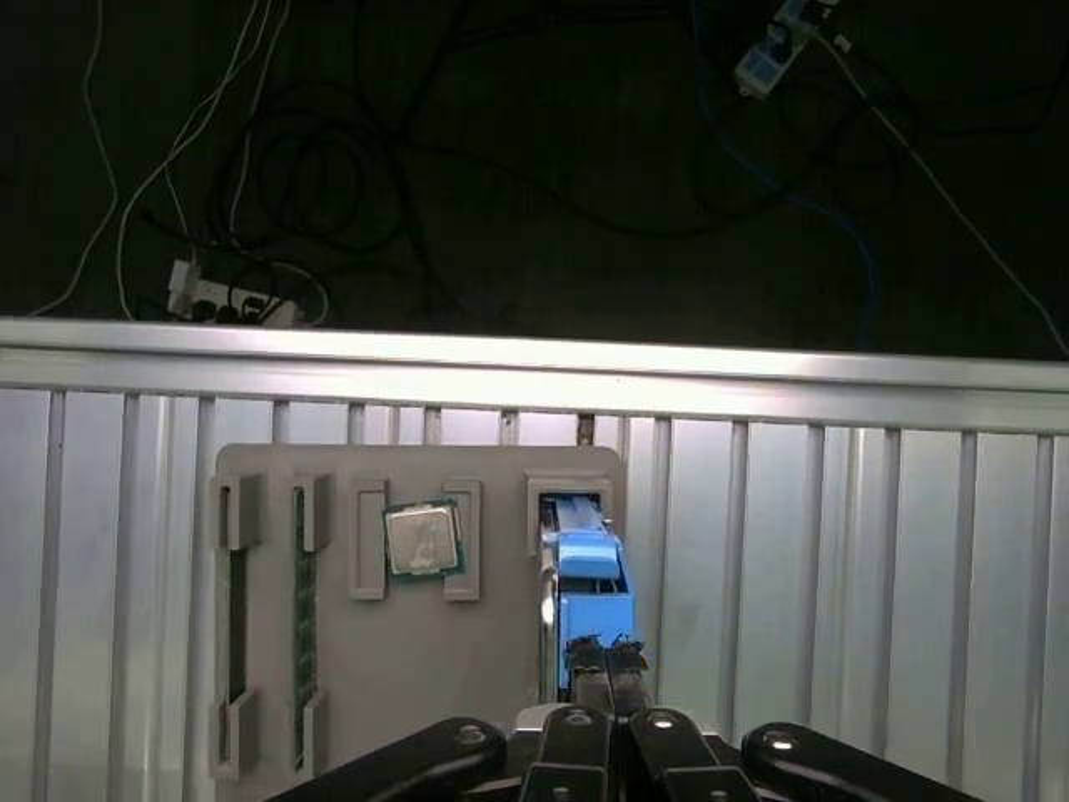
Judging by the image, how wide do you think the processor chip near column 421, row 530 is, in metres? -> 0.034 metres
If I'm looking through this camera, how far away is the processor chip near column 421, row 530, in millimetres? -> 321 millimetres
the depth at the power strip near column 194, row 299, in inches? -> 45.1 inches
